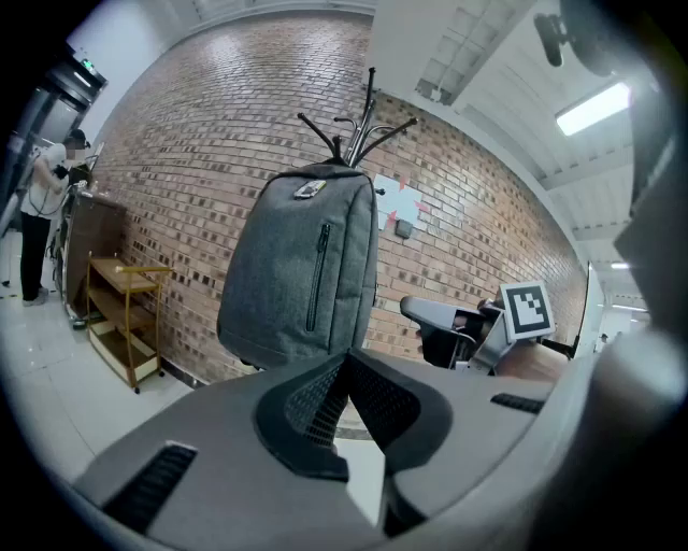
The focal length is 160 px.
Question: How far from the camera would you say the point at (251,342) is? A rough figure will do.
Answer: ~9in

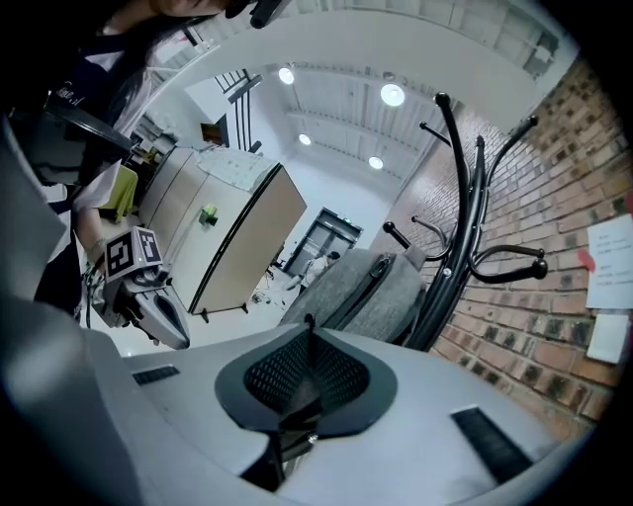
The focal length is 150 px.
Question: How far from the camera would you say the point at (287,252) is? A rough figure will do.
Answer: ~185in

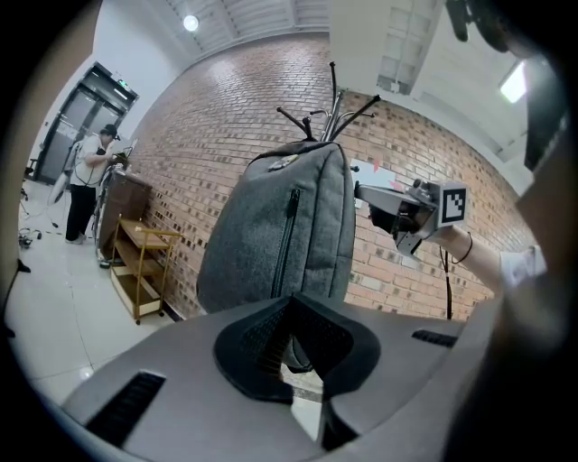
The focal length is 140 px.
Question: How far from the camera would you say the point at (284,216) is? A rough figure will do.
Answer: ~8in

